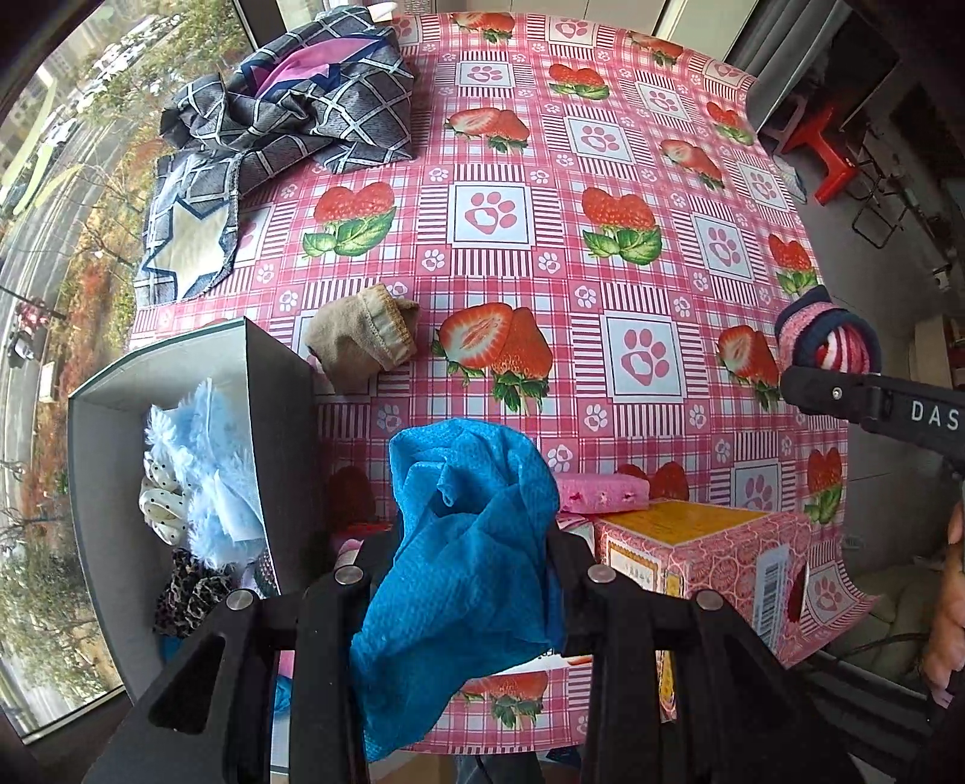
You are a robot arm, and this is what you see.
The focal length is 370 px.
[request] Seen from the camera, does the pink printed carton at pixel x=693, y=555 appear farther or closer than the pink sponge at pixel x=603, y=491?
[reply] closer
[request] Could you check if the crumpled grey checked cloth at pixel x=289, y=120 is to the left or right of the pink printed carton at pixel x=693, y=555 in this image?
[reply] left
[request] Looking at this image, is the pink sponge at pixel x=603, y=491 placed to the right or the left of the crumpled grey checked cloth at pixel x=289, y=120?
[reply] right
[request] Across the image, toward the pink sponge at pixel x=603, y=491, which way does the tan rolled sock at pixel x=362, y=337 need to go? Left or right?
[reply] right
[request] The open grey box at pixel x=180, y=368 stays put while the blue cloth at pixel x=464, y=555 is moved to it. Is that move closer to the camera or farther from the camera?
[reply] farther
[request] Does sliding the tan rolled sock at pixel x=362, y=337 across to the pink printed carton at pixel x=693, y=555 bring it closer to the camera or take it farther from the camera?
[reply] closer
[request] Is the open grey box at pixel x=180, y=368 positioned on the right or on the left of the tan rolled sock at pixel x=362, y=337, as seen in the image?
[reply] left
